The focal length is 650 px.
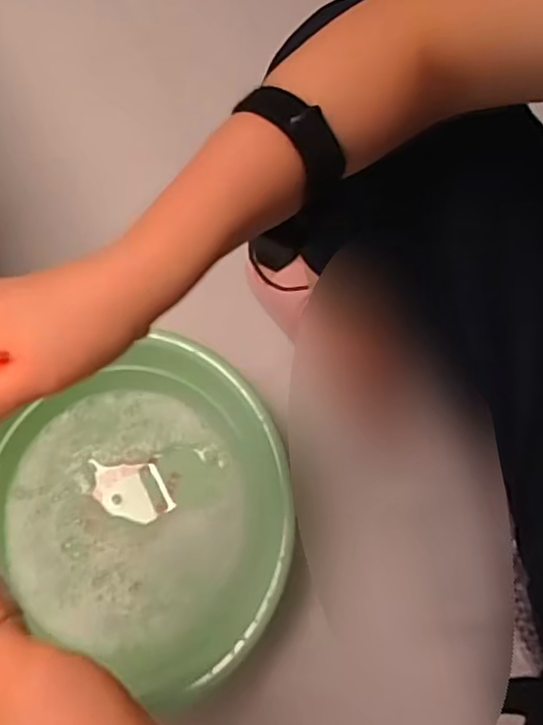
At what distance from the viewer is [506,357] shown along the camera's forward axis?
1.779 feet

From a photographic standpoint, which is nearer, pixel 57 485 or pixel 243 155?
pixel 243 155

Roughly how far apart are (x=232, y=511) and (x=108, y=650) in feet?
0.59

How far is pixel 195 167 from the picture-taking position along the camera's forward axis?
1.053 ft

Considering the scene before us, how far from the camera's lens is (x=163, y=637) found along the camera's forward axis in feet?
2.39

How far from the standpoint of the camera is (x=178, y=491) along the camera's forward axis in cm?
77.2

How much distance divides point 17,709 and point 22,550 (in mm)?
527

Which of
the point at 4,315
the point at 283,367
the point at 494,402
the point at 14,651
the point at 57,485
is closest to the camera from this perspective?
the point at 14,651

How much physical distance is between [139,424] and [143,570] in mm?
150

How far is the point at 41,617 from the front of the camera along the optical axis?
2.373 feet

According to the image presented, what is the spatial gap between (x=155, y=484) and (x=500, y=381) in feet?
1.31

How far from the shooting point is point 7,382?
289mm

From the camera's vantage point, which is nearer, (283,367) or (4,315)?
(4,315)

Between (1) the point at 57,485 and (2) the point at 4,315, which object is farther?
(1) the point at 57,485

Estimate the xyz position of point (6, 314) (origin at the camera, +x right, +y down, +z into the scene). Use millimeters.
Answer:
(-125, -23, 292)

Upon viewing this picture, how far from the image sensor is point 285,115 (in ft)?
1.04

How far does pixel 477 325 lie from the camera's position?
0.54 meters

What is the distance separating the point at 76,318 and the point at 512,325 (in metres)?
0.37

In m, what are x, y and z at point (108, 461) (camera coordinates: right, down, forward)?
(-0.191, 0.105, 0.765)

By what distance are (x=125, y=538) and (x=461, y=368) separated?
0.41 metres

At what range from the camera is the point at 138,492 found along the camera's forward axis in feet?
2.50

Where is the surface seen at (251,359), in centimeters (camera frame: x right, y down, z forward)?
(-3.3, -1.1, 89.1)

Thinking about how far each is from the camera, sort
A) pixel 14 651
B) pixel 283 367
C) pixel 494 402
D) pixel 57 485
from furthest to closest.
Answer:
1. pixel 283 367
2. pixel 57 485
3. pixel 494 402
4. pixel 14 651
